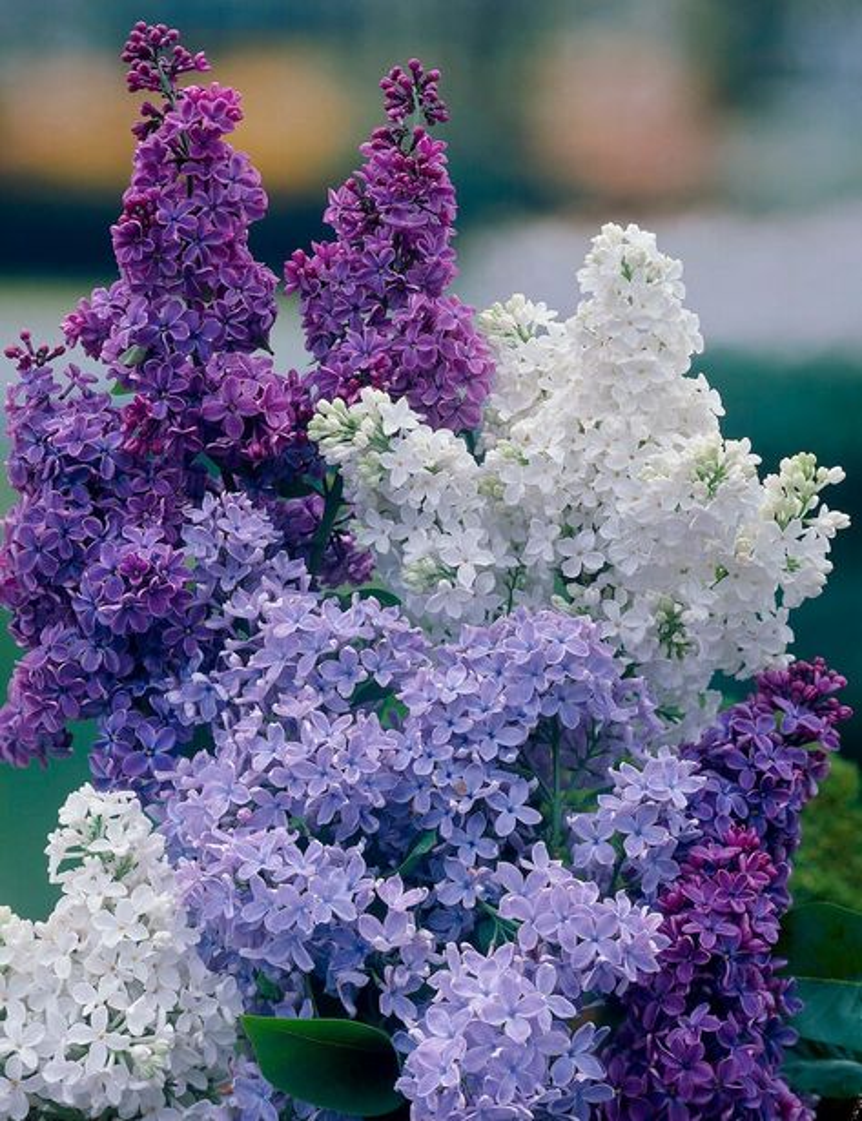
* **the lilac flower cluster at x=190, y=279 distance from the green stem at x=556, y=791:** 0.239 m
* **the lilac flower cluster at x=190, y=279 depth (from camera):** 1.019 m
* **pixel x=144, y=678 to the white flower cluster at x=593, y=487 straight line:** 0.180 m
* **distance camera to the green stem at x=556, y=791:** 0.949 m
* **distance from camera to the white flower cluster at x=593, y=487:** 0.989 m
